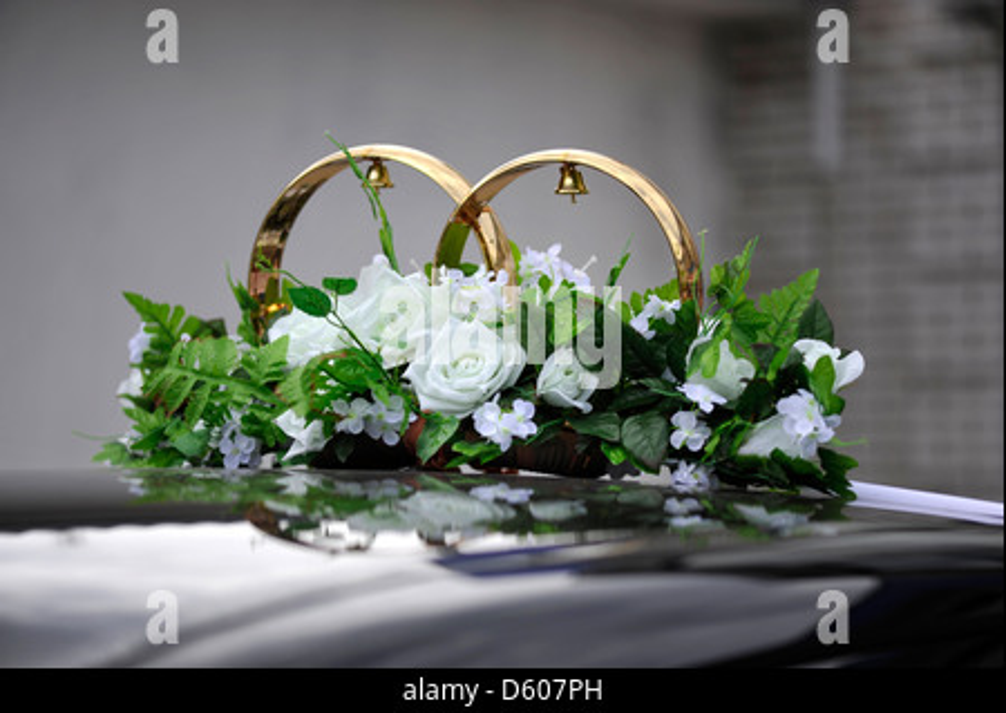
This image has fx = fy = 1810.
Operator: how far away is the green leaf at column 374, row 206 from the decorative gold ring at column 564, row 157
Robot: 0.2 m
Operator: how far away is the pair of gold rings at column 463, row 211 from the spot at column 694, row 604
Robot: 0.6 m
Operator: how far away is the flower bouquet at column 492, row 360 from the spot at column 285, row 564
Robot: 0.4 m
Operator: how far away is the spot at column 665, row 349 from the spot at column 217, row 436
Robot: 0.4 m
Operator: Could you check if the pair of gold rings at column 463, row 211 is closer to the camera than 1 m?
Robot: Nope
